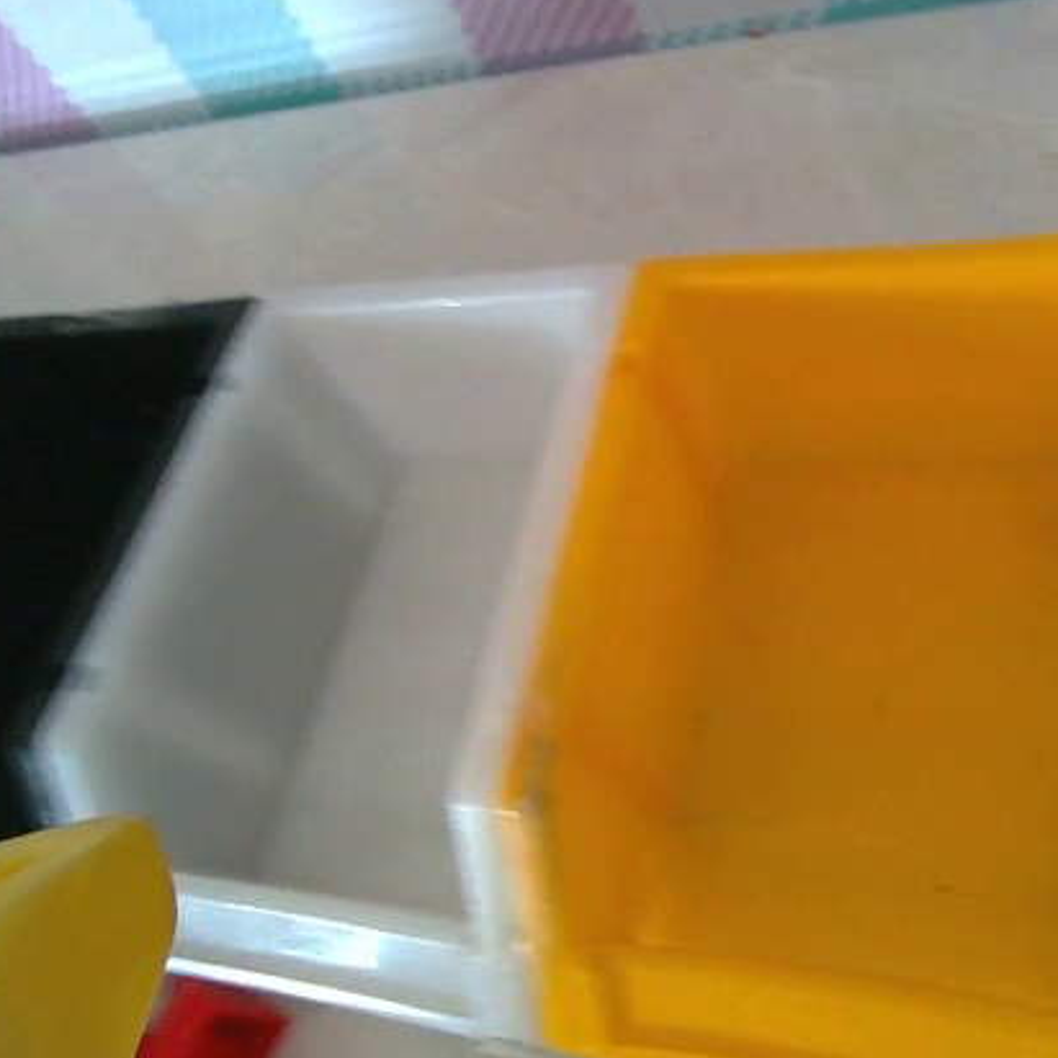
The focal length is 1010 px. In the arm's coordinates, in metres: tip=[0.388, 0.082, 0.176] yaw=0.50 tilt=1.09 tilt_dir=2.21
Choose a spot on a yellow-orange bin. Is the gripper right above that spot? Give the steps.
Yellow-orange bin: pixel (873, 637)
Where the gripper would land: (844, 1032)
Gap right in the image ≈ 0.014 m
Gap up in the image ≈ 0.098 m
Image right, in the arm's axes = (cos(yaw), sin(yaw)) = (cos(0.50), sin(0.50)) = (0.878, 0.479)
Image up, in the arm's axes = (-sin(yaw), cos(yaw)) = (-0.479, 0.878)
Move = gap right × image right + gap up × image up = 0.014 × (0.878, 0.479) + 0.098 × (-0.479, 0.878) = (-0.035, 0.093) m
Target = tip + move = (0.388, 0.082) + (-0.035, 0.093) = (0.353, 0.175) m
Length of the move = √((-0.035)² + 0.093²) = 0.099 m
Lined up (within 0.02 m)? 0.099 ≥ 0.02, so no
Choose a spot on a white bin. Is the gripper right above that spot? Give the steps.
White bin: pixel (307, 611)
Where the gripper would land: (844, 1032)
Gap right in the image ≈ -0.153 m
Gap up in the image ≈ 0.122 m
Image right, in the arm's axes = (cos(yaw), sin(yaw)) = (cos(0.50), sin(0.50)) = (0.878, 0.479)
Image up, in the arm's axes = (-sin(yaw), cos(yaw)) = (-0.479, 0.878)
Move = gap right × image right + gap up × image up = -0.153 × (0.878, 0.479) + 0.122 × (-0.479, 0.878) = (-0.193, 0.034) m
Target = tip + move = (0.388, 0.082) + (-0.193, 0.034) = (0.195, 0.116) m
Length of the move = √((-0.193)² + 0.034²) = 0.196 m
Lined up (within 0.02 m)? 0.196 ≥ 0.02, so no
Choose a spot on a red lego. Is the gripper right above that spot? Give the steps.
Red lego: pixel (204, 1054)
Where the gripper would land: (844, 1032)
Gap right in the image ≈ -0.156 m
Gap up in the image ≈ 0.003 m
Image right, in the arm's axes = (cos(yaw), sin(yaw)) = (cos(0.50), sin(0.50)) = (0.878, 0.479)
Image up, in the arm's axes = (-sin(yaw), cos(yaw)) = (-0.479, 0.878)
Move = gap right × image right + gap up × image up = -0.156 × (0.878, 0.479) + 0.003 × (-0.479, 0.878) = (-0.138, -0.072) m
Target = tip + move = (0.388, 0.082) + (-0.138, -0.072) = (0.250, 0.010) m
Length of the move = √((-0.138)² + (-0.072)²) = 0.156 m
Lined up (within 0.02 m)? 0.156 ≥ 0.02, so no
